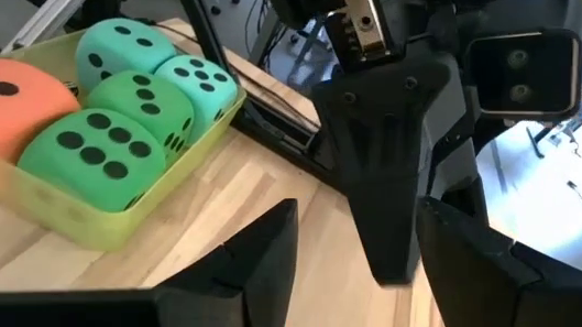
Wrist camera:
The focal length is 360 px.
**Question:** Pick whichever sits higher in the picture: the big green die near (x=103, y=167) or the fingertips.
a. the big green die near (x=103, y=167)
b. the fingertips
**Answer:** a.

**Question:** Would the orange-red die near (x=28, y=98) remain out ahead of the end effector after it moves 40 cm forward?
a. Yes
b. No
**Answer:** b.

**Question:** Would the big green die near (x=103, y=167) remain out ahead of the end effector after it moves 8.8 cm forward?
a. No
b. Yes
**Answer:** b.

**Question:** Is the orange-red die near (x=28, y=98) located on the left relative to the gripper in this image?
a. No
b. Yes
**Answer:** b.

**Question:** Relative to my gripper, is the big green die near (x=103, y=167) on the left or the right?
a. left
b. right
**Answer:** a.

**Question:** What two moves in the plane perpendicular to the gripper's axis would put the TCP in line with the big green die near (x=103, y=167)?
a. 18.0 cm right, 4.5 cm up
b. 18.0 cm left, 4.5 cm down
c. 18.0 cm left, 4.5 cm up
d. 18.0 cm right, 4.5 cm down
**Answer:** b.

